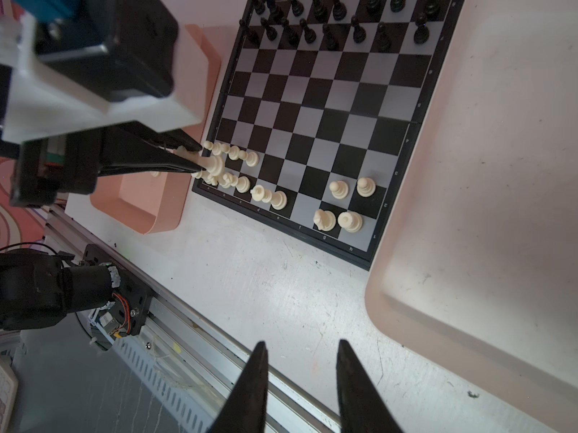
the depth at the desk at (265, 285)? [inches] No need to be exact. about 11 inches
What depth would a depth sensor at the camera report for the white tray at (527, 187)? [inches] No need to be exact. about 7 inches
Work out how far point (271, 403) is from the camera's viewpoint. [inches] No need to be exact. about 10 inches
Could you check if point (49, 32) is closer to the camera than 1.5 inches? (yes/no) no
Tell me how far into the scene point (154, 127) sits, measured from the camera. [inches] No need to be exact. about 4 inches
Check which of point (348, 352) and point (511, 159) is farther from the camera. point (511, 159)
